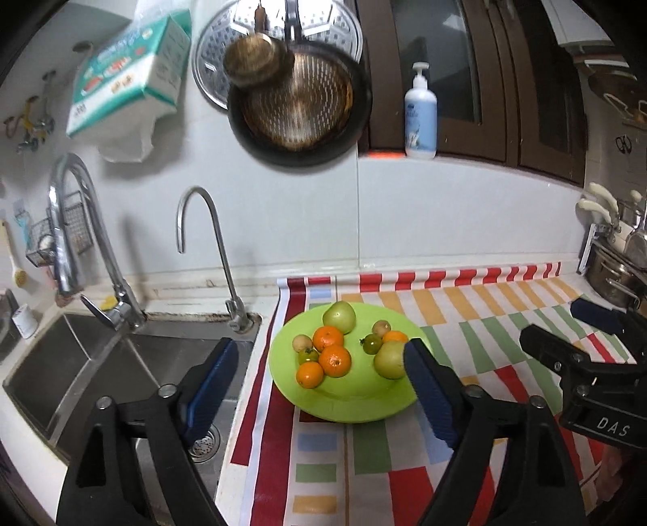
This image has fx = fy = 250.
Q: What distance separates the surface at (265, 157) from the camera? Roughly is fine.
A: 37 centimetres
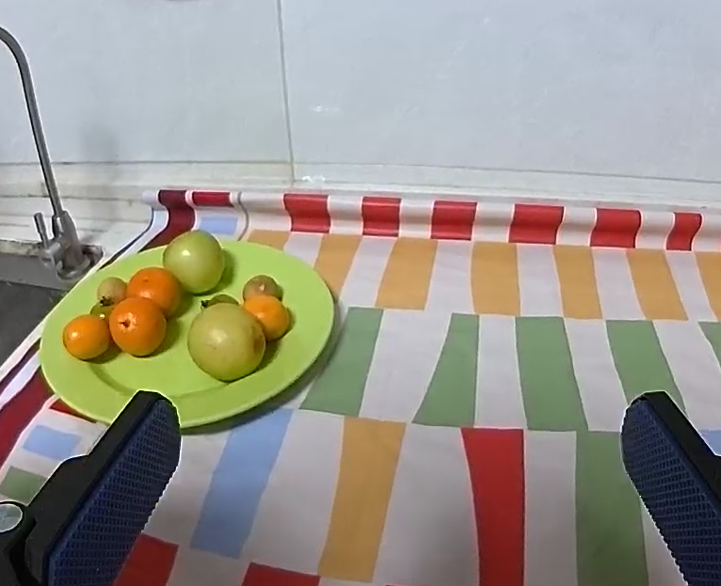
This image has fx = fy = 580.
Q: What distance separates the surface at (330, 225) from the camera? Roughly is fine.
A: 55 centimetres
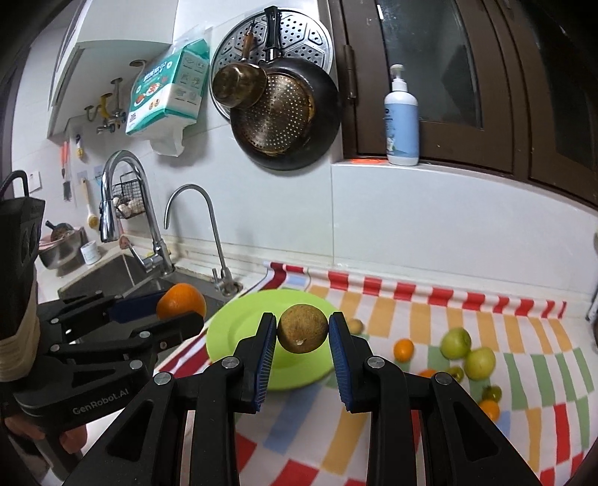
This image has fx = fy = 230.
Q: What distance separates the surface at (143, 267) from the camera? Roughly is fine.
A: 54 centimetres
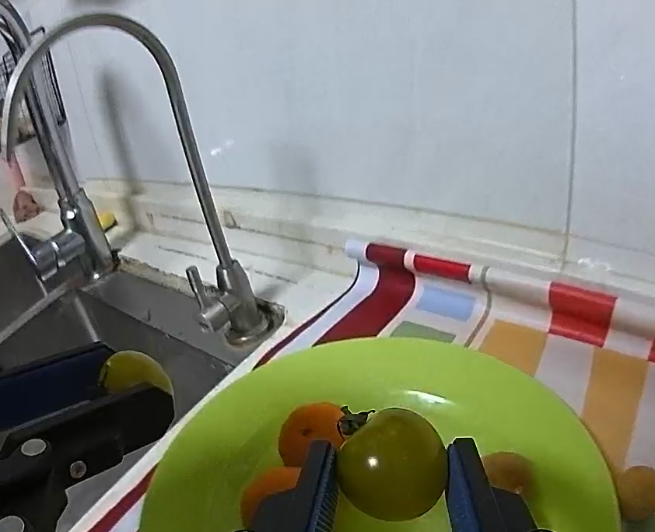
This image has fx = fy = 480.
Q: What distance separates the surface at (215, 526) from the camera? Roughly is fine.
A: 20 centimetres
